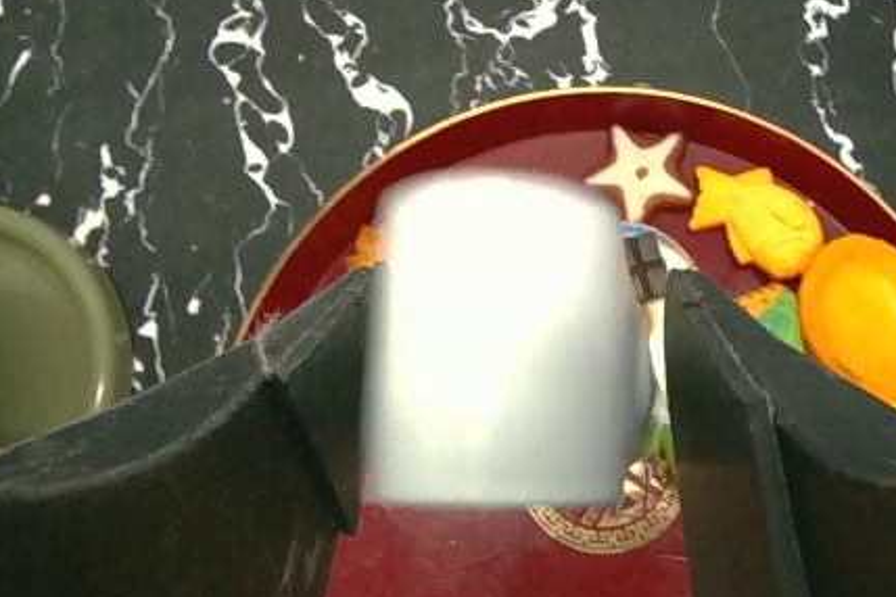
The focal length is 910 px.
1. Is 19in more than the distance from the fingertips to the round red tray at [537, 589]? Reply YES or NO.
YES
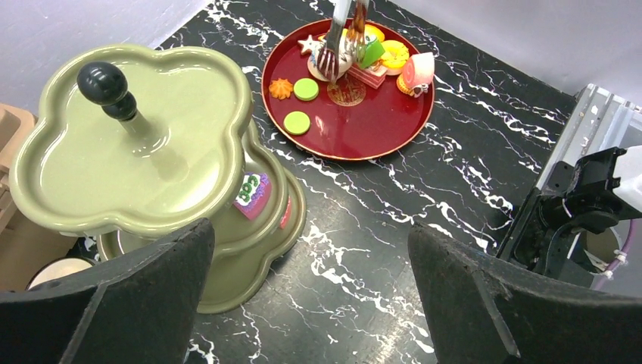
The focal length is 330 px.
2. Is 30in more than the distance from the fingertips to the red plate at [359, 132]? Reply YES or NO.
YES
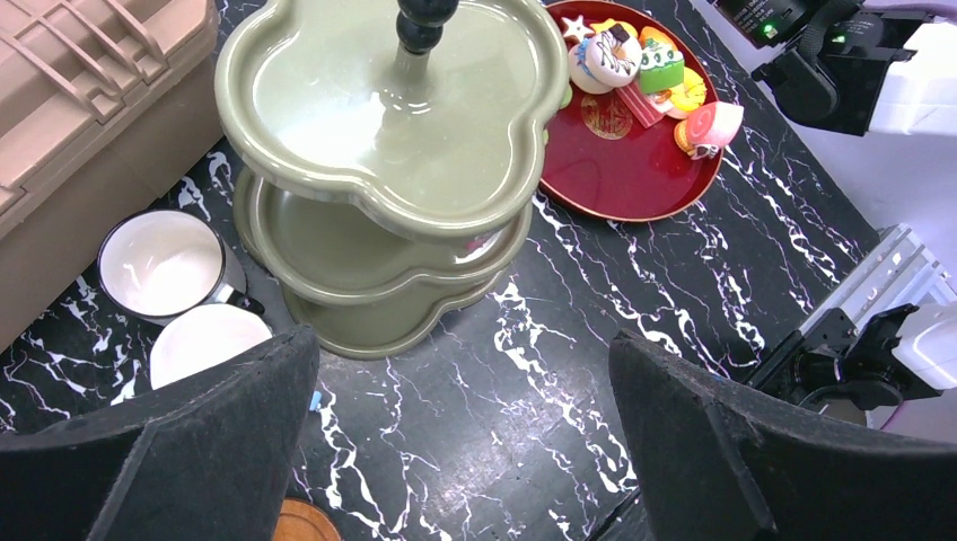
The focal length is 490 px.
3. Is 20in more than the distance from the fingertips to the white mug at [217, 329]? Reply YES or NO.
YES
